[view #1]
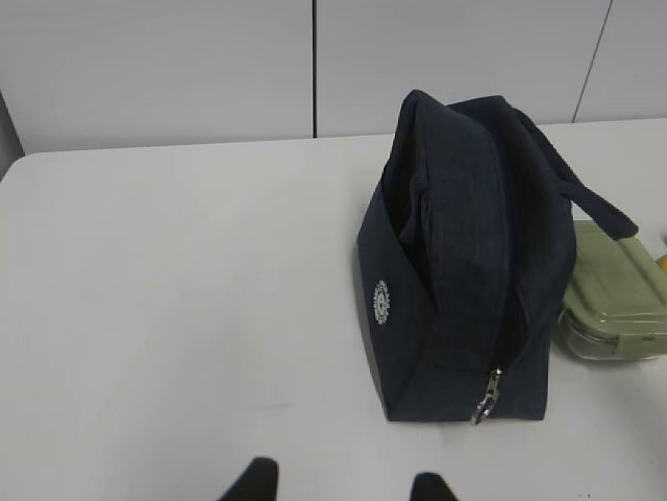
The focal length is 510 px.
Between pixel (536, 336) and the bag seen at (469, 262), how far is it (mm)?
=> 66
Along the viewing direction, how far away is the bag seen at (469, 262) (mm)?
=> 323
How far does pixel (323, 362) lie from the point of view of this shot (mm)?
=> 427
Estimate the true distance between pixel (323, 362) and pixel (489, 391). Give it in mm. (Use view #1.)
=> 135
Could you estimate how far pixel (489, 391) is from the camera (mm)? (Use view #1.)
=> 360
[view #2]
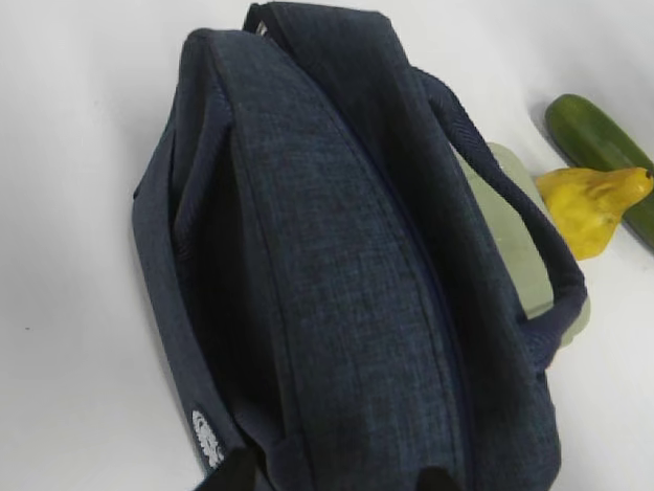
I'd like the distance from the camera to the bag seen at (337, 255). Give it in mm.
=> 163
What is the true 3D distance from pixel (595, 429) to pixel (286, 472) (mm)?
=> 329
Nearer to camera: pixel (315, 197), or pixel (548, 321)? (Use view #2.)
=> pixel (315, 197)
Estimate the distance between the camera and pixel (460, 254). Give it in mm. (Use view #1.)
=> 323
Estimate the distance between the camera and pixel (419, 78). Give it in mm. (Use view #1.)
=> 690
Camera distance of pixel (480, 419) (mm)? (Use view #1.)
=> 384
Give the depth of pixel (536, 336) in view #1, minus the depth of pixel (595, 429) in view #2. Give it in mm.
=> -68
